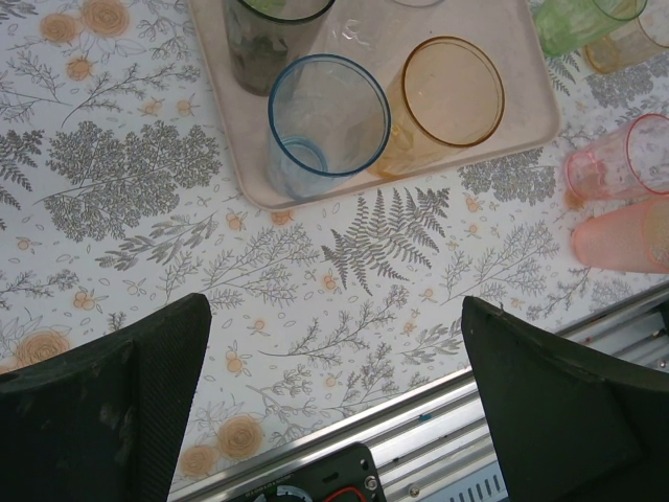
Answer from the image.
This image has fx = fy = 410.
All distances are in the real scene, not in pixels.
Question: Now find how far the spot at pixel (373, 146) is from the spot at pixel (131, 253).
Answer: Approx. 23.4 cm

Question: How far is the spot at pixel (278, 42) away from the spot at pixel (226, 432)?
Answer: Approx. 33.0 cm

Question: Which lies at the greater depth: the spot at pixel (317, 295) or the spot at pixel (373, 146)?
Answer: The spot at pixel (317, 295)

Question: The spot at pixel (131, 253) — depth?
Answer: Approx. 36.3 cm

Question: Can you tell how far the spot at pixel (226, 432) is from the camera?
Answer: Approx. 37.1 cm

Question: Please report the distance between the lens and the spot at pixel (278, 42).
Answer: Approx. 29.2 cm

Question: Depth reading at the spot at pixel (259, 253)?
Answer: Approx. 39.1 cm

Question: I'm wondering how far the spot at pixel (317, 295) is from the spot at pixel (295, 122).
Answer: Approx. 16.3 cm

